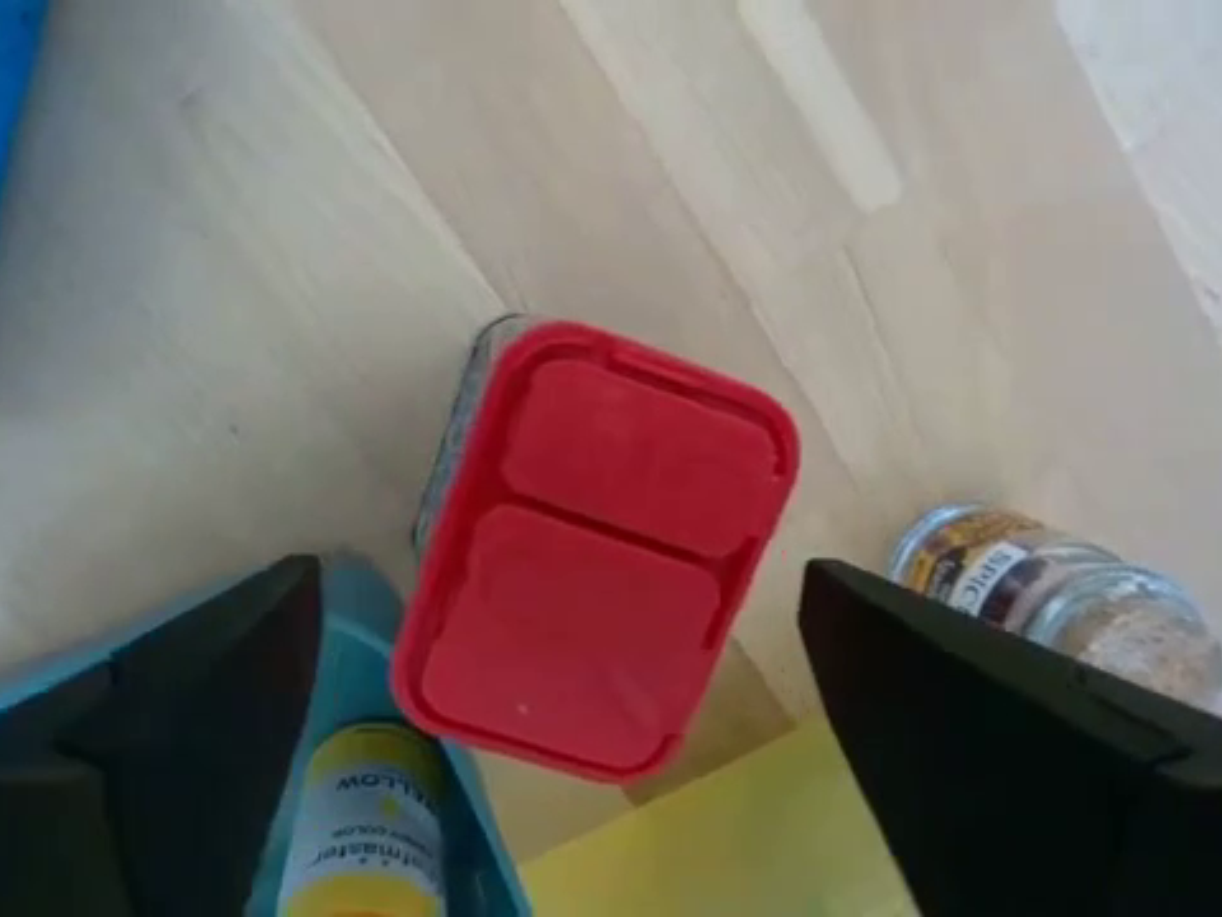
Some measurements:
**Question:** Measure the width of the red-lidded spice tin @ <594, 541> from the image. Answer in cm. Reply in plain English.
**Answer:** The red-lidded spice tin @ <594, 541> is roughly 4.7 cm across.

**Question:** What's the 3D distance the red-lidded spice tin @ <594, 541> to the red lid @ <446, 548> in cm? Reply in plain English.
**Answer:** The red-lidded spice tin @ <594, 541> and the red lid @ <446, 548> sit about 2.2 cm from each other.

